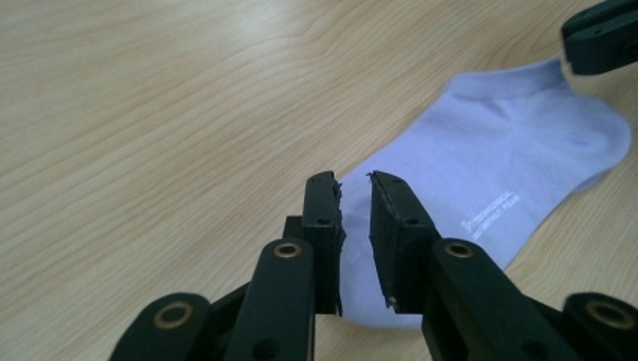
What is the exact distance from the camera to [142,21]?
23.4cm

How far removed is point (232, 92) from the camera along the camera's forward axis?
20.3cm

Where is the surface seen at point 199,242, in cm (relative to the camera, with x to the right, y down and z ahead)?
(-5.7, 3.0, 15.5)

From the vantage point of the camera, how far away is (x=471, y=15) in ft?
0.830

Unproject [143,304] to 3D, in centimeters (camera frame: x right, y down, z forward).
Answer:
(-7.6, 5.4, 14.1)

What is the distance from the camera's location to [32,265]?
0.481ft

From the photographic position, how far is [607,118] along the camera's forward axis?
0.634ft

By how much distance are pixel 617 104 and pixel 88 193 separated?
12.61 inches

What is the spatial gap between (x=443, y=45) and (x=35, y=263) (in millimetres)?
270

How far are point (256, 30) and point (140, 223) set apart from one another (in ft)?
0.506

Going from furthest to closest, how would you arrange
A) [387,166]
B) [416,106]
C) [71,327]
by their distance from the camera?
1. [416,106]
2. [387,166]
3. [71,327]

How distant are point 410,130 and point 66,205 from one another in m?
0.185

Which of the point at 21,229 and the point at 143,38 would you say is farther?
the point at 143,38

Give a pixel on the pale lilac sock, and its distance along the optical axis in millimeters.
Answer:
(497, 161), 180 millimeters

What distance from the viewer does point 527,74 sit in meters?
0.200

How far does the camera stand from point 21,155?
17.4cm

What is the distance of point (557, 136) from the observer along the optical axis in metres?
0.189

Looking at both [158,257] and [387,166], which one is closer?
[158,257]
